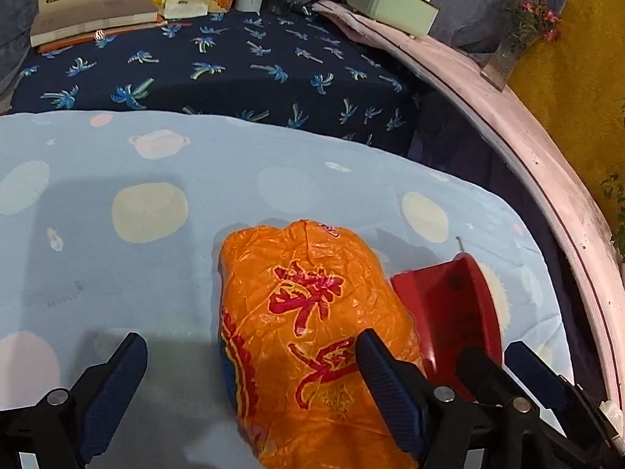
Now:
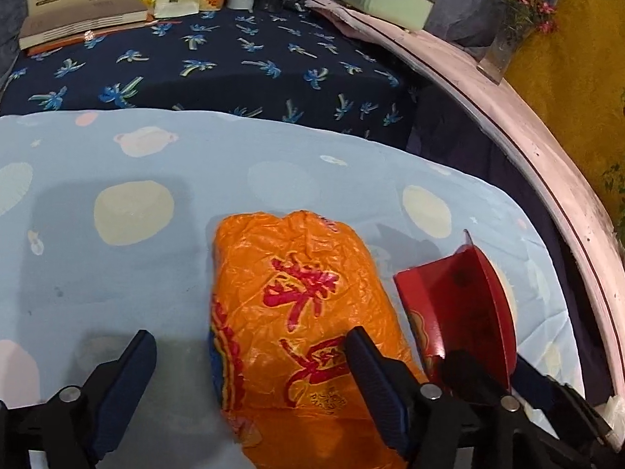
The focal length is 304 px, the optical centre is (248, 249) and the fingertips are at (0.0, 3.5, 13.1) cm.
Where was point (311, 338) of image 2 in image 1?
[320, 340]
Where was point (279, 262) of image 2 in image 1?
[283, 271]
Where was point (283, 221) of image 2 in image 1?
[284, 232]
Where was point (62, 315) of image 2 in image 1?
[80, 308]
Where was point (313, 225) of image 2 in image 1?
[314, 233]
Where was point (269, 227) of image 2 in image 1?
[270, 239]
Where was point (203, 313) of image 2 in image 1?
[215, 319]
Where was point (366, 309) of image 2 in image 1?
[373, 309]
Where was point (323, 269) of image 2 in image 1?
[327, 274]
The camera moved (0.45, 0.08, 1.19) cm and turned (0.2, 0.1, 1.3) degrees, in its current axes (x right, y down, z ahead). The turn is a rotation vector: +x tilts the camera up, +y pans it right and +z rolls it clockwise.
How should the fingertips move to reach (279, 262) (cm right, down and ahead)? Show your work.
Match in image 1: (283, 271)
Lens distortion: small
With the camera's turn undone = (283, 271) rotated by (-0.2, -0.1, -1.3) degrees = (283, 271)
Parallax in y = 271 - 262 = 9 px, too small to triangulate
Estimated depth ≈ 11.7 cm
Right of the camera = (x - centre x) × depth / focal length = (279 - 248) × 11.7 / 304 = 1.2 cm
Down from the camera = (y - centre y) × depth / focal length = (262 - 249) × 11.7 / 304 = 0.5 cm
Offset = (right, down, depth) - fingertips = (1.2, 0.5, 11.7) - (0.0, 3.5, 13.1) = (1.2, -3.0, -1.4) cm
If I closed now, would that point be between the fingertips? no
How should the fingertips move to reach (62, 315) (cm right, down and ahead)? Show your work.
Match in image 1: (80, 308)
Lens distortion: too large to triangulate
Estimated depth ≈ 11.7 cm
Right of the camera ≈ -8.5 cm
Down from the camera ≈ 3.0 cm
Offset = (right, down, depth) - fingertips = (-8.5, 3.0, 11.7) - (0.0, 3.5, 13.1) = (-8.5, -0.5, -1.4) cm
If I closed now, would that point be between the fingertips? no
